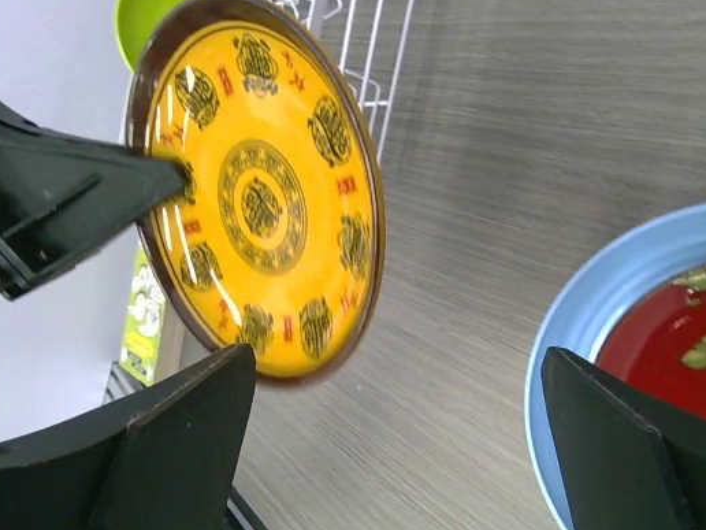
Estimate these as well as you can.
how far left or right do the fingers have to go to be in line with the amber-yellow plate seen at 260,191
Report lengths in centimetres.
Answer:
left 5.7
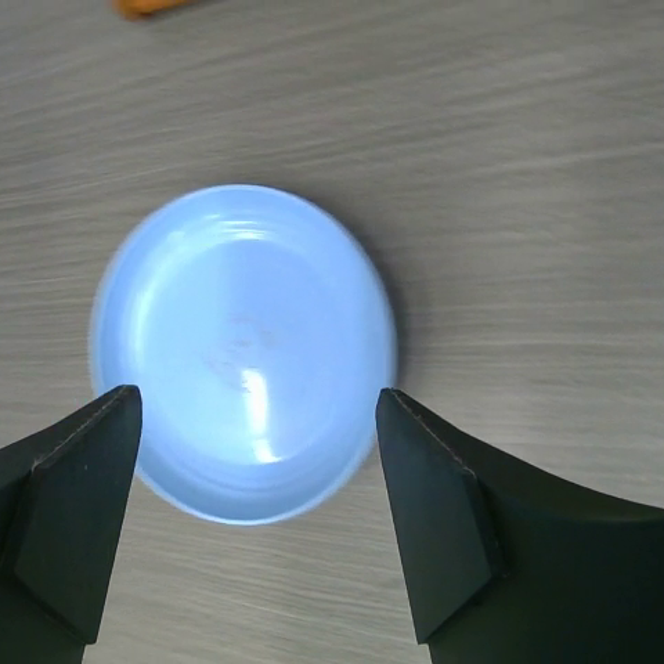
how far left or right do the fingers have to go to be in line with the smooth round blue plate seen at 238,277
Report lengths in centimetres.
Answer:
left 1.5
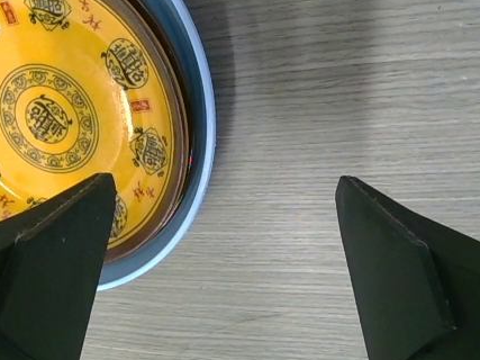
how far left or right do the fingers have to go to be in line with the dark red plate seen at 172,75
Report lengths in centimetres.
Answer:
left 2.1
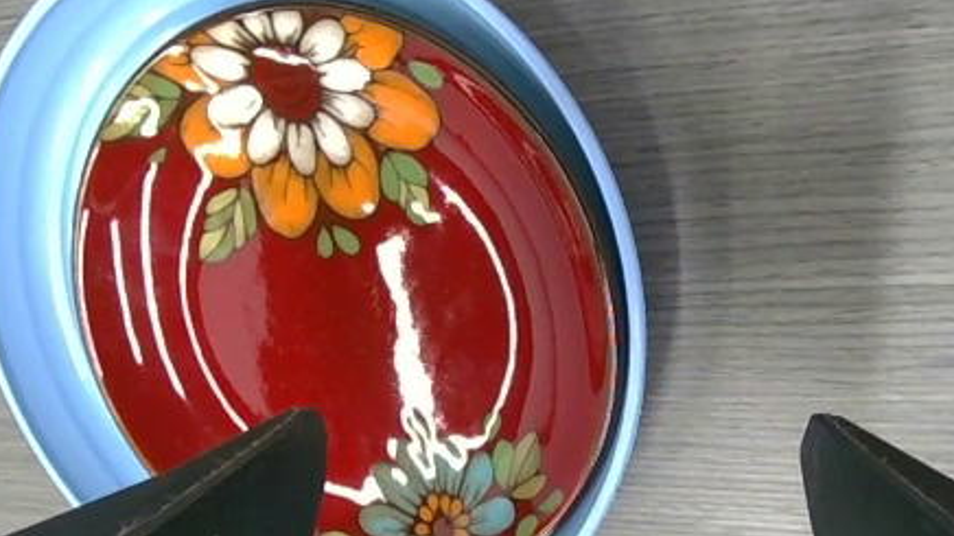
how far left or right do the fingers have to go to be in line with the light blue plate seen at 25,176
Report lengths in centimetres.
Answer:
left 15.1
